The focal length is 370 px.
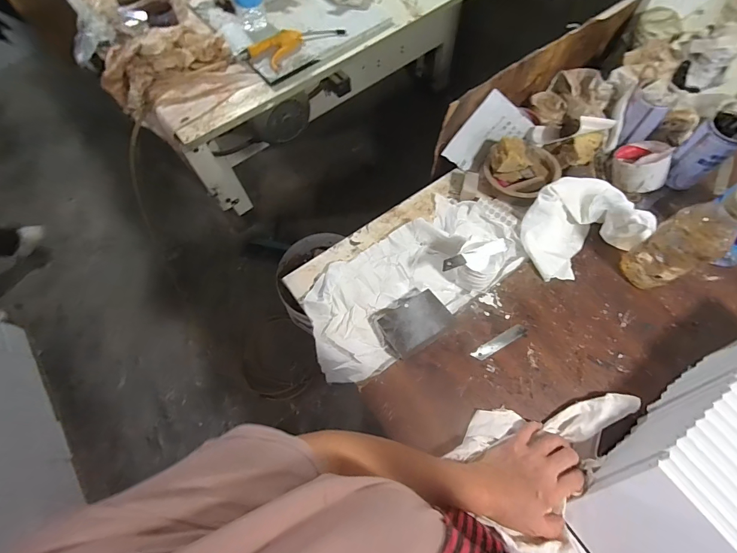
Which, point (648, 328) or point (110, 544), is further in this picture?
point (648, 328)

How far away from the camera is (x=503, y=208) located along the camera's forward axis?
25.95 inches

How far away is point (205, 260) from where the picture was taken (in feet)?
6.57

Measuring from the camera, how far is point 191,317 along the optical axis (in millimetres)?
1863

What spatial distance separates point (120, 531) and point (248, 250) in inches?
71.48

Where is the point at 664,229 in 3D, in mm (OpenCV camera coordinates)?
(413, -65, 503)

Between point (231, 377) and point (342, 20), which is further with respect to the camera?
point (231, 377)

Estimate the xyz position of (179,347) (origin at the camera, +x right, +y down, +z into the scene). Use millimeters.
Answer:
(-925, 347, 1811)

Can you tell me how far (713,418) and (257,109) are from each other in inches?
37.69

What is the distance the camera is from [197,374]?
170.1cm

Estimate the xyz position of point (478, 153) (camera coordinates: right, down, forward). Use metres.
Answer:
(0.217, -0.241, 0.717)

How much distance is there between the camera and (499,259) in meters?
0.57

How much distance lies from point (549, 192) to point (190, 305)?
1.80 meters

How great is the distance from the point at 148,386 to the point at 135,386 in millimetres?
93

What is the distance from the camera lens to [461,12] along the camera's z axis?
1727mm

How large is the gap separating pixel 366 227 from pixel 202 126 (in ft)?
1.49

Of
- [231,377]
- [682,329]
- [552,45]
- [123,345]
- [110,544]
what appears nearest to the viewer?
[110,544]

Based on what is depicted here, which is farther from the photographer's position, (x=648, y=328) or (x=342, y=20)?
(x=342, y=20)

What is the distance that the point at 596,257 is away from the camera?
609mm

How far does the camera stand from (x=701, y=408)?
417mm

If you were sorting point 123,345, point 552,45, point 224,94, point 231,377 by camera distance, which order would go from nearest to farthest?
point 552,45 < point 224,94 < point 231,377 < point 123,345

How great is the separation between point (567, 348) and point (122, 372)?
2042 millimetres

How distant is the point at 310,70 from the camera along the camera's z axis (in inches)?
34.56
